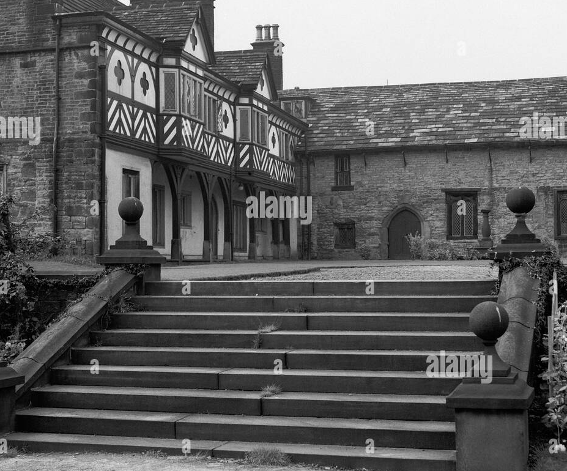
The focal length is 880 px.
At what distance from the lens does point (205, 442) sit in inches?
283

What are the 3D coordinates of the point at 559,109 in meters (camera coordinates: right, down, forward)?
(9.93, -4.55, 31.68)

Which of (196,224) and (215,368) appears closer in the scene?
(215,368)

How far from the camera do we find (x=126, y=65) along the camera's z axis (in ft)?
67.0

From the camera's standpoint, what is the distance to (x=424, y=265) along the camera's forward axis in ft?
53.3

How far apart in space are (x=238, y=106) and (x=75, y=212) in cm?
927

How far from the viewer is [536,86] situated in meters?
33.8

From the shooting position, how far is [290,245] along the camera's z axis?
3256 cm

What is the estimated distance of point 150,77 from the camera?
71.1ft

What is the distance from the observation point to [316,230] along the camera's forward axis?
109 feet

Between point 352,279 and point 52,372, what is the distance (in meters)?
4.35

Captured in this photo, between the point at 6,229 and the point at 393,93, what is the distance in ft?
87.0

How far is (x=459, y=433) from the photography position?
20.7 feet

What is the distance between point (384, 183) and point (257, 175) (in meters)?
6.35

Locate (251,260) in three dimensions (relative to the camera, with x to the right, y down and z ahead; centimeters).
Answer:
(-103, 79, 2798)

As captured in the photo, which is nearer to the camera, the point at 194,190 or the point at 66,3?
the point at 66,3

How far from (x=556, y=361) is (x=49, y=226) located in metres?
13.8

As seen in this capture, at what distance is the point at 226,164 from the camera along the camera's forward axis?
1018 inches

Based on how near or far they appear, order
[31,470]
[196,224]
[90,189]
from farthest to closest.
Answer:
[196,224] → [90,189] → [31,470]

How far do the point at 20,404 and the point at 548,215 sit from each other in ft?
83.1

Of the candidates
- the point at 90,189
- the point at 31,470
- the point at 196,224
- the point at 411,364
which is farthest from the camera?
the point at 196,224

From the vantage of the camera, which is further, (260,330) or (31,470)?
(260,330)

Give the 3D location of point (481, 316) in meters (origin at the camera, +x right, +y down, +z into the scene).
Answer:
(1.48, 0.61, 6.59)
